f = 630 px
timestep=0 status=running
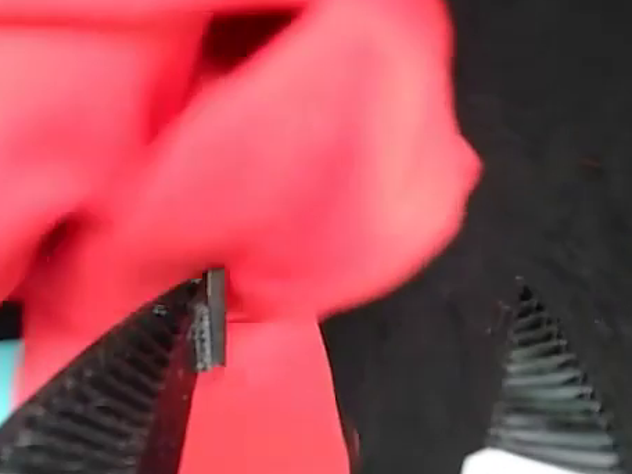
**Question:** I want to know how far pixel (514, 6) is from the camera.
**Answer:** 0.135 metres.

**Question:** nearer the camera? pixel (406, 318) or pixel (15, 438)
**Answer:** Pixel (15, 438).

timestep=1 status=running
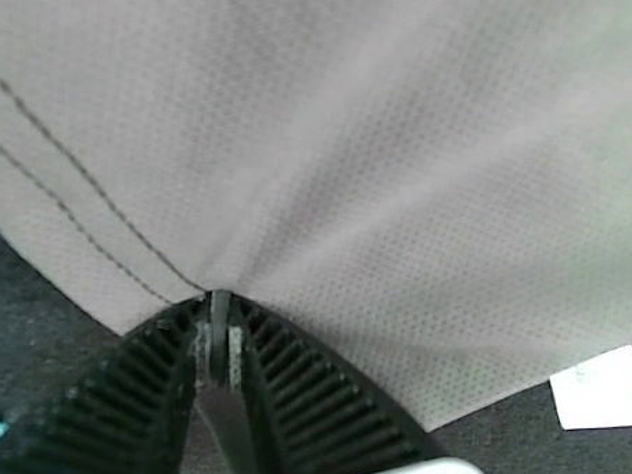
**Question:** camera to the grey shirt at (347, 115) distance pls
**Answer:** 0.113 metres.

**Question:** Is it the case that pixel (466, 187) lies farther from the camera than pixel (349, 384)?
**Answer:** Yes.

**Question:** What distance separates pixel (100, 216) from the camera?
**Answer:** 0.121 metres.

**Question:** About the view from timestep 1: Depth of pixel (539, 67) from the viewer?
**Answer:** 0.116 metres.

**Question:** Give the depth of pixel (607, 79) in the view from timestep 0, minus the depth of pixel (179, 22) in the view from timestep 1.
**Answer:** 0.038 metres.

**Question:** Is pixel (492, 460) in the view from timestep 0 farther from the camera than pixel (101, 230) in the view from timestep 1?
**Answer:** No.

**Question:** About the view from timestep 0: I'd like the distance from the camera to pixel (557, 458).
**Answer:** 0.086 metres.

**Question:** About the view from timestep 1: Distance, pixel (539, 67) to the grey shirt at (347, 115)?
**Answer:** 0.036 metres.

